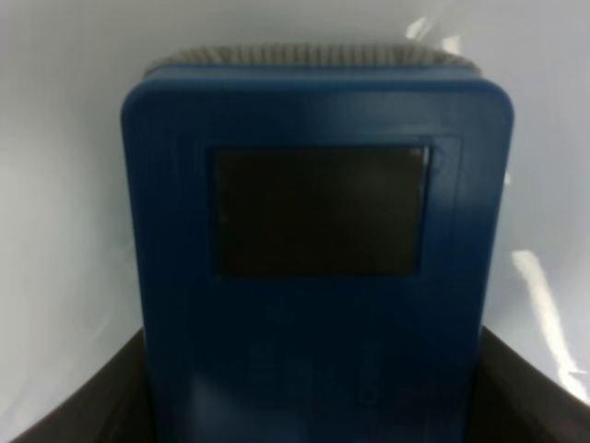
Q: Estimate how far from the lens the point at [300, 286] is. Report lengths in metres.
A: 0.086
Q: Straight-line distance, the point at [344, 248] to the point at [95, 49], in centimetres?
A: 6.6
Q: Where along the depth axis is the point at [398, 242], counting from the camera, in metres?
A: 0.084
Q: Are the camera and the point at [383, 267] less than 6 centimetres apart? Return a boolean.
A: False
